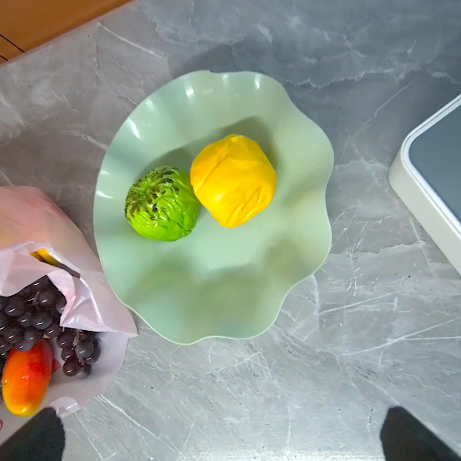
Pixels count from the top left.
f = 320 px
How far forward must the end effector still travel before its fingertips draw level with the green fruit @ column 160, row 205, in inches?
8.1 inches
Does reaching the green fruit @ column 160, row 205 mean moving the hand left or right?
Left
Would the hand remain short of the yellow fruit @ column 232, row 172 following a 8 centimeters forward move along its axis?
Yes
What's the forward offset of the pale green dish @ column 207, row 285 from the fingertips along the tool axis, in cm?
20.8 centimeters
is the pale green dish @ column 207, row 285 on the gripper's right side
No
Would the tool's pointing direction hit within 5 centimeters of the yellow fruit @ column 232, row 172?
Yes
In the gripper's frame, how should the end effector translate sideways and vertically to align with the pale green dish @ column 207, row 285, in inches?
0.6 inches to the left, then 3.7 inches down
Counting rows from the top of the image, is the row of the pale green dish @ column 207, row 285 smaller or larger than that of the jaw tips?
Smaller
